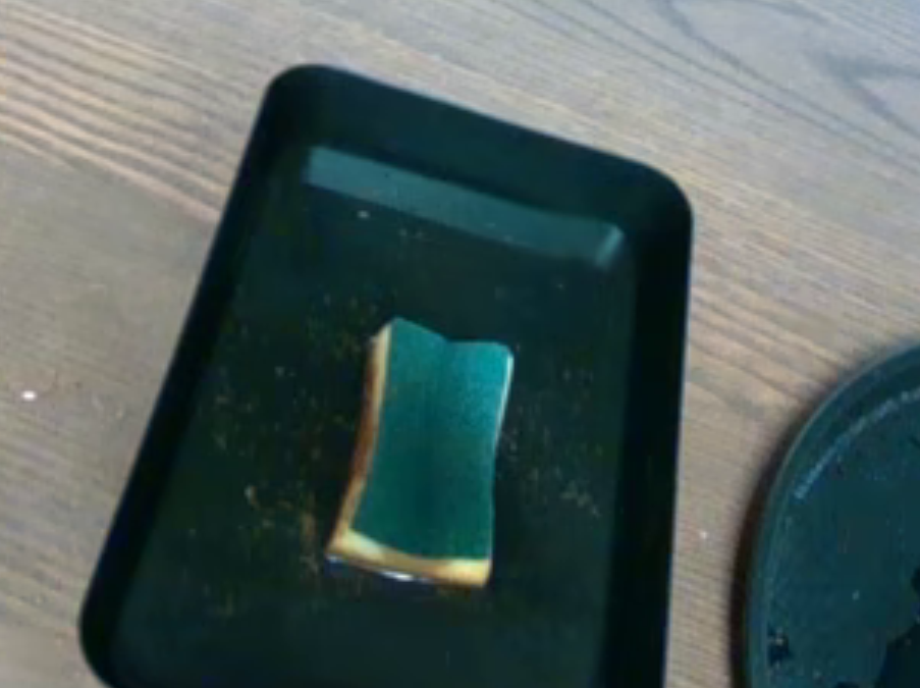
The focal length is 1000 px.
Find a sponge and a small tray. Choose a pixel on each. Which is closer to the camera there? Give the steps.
Sponge: at (414, 524), depth ≈ 34.3 cm
Small tray: at (420, 212), depth ≈ 43.5 cm
Compare the depths: 34.3 < 43.5
Answer: sponge
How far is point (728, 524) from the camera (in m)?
0.403
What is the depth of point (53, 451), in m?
0.355
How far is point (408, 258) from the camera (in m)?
0.424
